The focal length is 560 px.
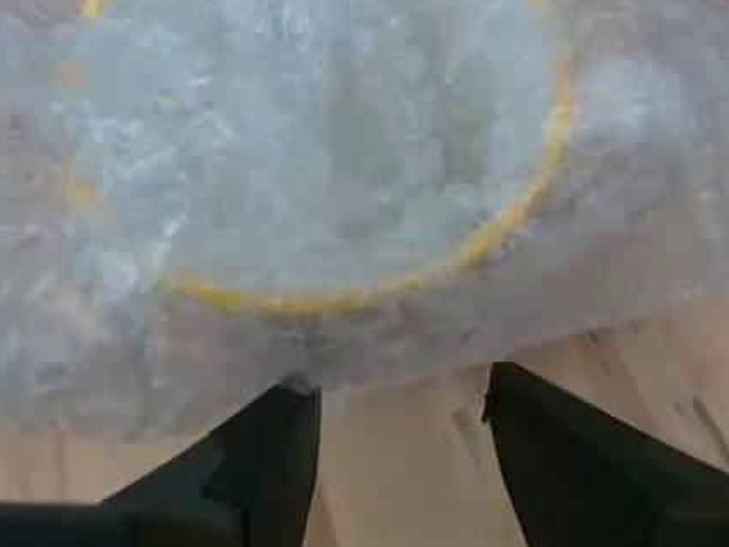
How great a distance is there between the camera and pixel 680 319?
0.178m

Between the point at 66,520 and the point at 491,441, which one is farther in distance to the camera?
the point at 491,441

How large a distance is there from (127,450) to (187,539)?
15.3cm

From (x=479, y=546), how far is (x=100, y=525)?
14.9cm

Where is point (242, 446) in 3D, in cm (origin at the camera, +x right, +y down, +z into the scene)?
(-1.5, 2.2, 6.9)

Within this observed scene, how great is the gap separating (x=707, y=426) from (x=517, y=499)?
10.7 centimetres

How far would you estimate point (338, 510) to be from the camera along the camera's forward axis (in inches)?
6.50

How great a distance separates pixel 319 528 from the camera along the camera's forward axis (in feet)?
0.537

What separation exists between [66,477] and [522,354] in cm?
15.1

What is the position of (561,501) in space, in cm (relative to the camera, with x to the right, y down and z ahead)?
(2.8, 3.2, 7.7)

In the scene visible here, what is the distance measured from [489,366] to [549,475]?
3.80 inches

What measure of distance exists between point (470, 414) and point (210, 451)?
11.9 centimetres

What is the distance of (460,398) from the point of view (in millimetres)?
174

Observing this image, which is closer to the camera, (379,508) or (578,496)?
(578,496)

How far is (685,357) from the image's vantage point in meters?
0.174

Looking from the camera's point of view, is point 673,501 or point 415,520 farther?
point 415,520

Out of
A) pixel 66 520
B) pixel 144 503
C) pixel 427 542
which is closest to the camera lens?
pixel 66 520

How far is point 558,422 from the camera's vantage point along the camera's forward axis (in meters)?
0.078

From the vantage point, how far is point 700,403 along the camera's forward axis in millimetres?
169

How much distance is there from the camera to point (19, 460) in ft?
0.579

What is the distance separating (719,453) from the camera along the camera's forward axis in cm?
16.3

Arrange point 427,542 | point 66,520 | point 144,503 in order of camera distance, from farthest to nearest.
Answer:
point 427,542 > point 144,503 > point 66,520

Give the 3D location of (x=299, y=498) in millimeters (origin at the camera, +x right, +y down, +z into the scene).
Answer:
(-10, 33, 81)
